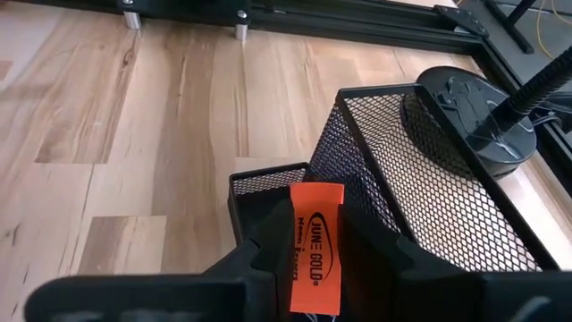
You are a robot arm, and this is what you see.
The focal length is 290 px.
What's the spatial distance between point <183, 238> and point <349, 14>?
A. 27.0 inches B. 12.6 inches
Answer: B.
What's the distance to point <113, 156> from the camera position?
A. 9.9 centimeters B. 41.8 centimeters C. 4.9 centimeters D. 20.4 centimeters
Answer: D.
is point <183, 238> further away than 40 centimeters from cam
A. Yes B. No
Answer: B.
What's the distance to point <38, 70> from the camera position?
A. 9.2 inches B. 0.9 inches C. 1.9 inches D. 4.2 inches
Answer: A.
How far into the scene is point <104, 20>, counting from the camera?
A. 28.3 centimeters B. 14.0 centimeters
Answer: A.
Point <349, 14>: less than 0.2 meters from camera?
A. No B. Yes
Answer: A.
